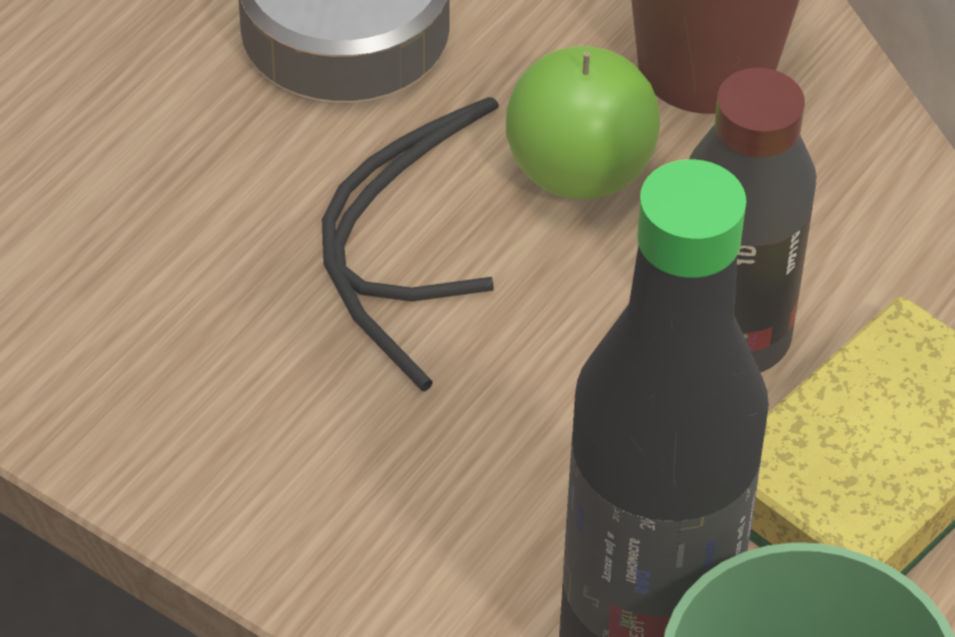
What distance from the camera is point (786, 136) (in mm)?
1002

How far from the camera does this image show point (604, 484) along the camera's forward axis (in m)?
0.90

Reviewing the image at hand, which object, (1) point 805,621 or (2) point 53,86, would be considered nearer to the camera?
(1) point 805,621

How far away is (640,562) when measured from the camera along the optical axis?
0.92 metres

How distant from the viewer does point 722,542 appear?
0.92 meters

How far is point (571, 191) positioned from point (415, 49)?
0.307 feet

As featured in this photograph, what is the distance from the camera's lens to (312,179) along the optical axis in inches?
45.17

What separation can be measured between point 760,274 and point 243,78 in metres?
0.25

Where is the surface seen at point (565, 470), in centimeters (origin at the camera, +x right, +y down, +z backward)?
(3.2, 5.5, -106.0)

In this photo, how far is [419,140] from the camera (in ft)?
3.79

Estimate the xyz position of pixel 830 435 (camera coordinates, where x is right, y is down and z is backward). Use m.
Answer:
(0.124, 0.041, -1.035)

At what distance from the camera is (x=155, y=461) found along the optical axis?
1060 millimetres

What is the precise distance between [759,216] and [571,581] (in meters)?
0.15

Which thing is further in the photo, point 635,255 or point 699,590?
point 635,255

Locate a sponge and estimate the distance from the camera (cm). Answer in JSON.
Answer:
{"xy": [866, 445], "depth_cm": 103.2}

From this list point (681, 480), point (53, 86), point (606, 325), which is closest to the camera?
point (681, 480)

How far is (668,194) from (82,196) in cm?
36.9

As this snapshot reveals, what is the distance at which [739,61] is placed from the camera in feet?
3.75
